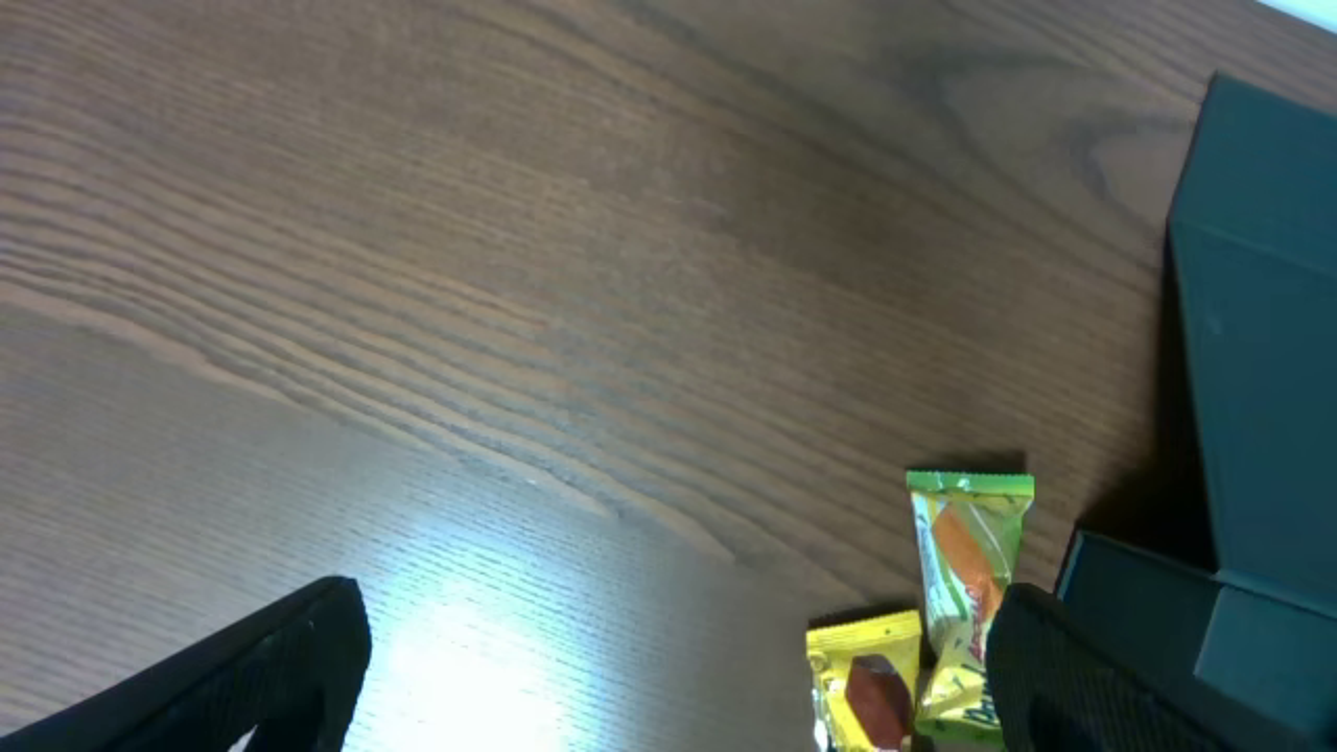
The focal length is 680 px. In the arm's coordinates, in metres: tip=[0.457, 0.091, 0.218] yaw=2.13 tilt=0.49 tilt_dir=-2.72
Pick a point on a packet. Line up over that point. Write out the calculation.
Packet: pixel (861, 650)
Going straight down, the gripper lands at: (634, 462)
Offset right in the picture ≈ 0.107 m
Offset up in the picture ≈ -0.086 m
Picture right, in the arm's axes = (cos(yaw), sin(yaw)) = (cos(2.13), sin(2.13)) = (-0.531, 0.848)
Picture up, in the arm's axes = (-sin(yaw), cos(yaw)) = (-0.848, -0.531)
Move = offset right × picture right + offset up × picture up = 0.107 × (-0.531, 0.848) + (-0.086) × (-0.848, -0.531) = (0.016, 0.136) m
Target = tip + move = (0.457, 0.091) + (0.016, 0.136) = (0.473, 0.227) m
Length of the move = √(0.016² + 0.136²) = 0.137 m
Lined up already (within 0.02 m)? 0.137 ≥ 0.02, so no
